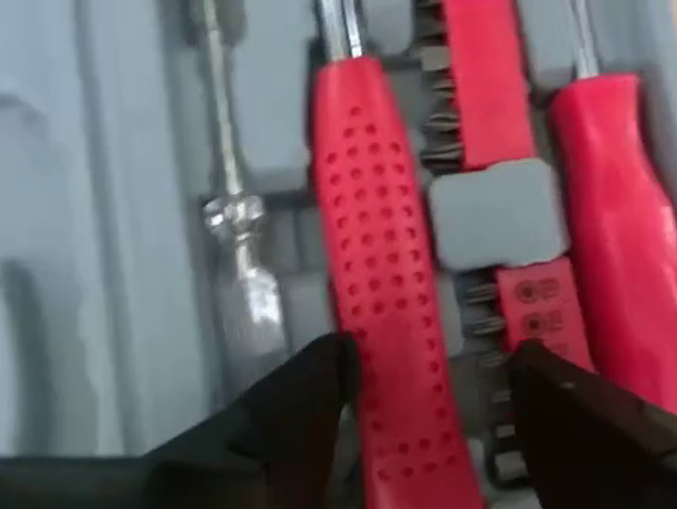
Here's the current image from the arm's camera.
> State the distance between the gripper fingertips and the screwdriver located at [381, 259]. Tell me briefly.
Something like 0.026 m.
